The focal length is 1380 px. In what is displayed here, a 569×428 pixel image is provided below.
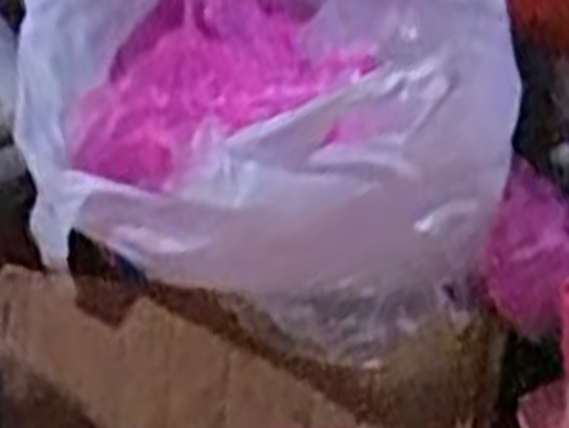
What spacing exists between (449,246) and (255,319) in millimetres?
162

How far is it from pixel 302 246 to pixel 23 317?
0.25 m

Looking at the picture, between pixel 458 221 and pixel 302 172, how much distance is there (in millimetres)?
124

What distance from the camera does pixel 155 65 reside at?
1.11 m

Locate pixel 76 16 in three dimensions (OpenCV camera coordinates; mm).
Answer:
(-169, -160, 1135)

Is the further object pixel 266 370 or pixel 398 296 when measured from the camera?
pixel 266 370

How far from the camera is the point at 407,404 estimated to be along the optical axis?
1.08 metres

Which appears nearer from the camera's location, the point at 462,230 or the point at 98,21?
the point at 462,230

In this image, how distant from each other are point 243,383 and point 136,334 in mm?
109

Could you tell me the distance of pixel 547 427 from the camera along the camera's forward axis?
1100 millimetres

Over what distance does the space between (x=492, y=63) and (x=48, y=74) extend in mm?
349

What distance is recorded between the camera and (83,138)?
1.08m

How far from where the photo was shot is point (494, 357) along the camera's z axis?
1.09 m

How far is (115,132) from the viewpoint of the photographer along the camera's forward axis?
105.8cm

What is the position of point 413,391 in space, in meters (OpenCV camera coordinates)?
(0.102, 0.139, 1.077)

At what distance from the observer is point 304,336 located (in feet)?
3.47

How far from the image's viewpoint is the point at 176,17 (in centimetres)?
120.0

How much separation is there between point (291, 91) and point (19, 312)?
276 mm

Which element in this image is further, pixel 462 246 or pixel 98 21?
pixel 98 21

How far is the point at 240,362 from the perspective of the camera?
112.4 centimetres

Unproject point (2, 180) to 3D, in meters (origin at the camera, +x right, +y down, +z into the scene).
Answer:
(-0.233, -0.028, 1.146)
